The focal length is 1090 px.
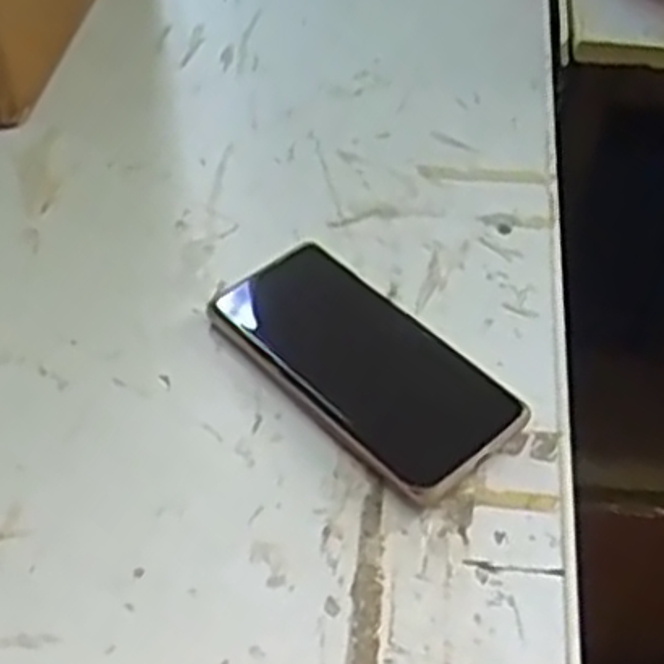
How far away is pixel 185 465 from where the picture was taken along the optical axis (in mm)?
510

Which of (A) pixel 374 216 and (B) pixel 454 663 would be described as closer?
(B) pixel 454 663

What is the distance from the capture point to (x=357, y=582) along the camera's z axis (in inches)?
18.57

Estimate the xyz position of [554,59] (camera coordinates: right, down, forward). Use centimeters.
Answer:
(14.8, -18.1, 71.5)

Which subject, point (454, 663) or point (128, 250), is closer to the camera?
point (454, 663)

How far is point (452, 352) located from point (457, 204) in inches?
4.49

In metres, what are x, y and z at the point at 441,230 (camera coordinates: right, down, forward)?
(0.061, -0.056, 0.605)

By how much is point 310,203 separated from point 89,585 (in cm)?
25.6

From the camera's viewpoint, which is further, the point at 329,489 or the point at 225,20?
the point at 225,20

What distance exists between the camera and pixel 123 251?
60.8 cm

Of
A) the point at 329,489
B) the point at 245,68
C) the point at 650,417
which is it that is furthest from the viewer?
the point at 650,417

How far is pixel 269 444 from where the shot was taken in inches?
20.37

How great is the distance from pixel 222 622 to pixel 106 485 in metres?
0.090

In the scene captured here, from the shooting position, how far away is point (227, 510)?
0.494m

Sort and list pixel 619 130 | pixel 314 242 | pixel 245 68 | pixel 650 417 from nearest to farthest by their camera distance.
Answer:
pixel 314 242
pixel 245 68
pixel 619 130
pixel 650 417

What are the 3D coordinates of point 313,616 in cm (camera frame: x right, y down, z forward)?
(-0.8, 12.1, 46.3)

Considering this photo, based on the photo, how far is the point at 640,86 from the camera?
740mm

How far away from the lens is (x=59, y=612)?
463 mm

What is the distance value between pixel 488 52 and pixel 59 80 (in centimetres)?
27.3

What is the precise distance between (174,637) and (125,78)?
0.389 metres

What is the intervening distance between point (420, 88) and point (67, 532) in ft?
1.173

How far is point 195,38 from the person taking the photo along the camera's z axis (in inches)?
28.89

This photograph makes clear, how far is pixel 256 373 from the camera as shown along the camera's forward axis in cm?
54.3
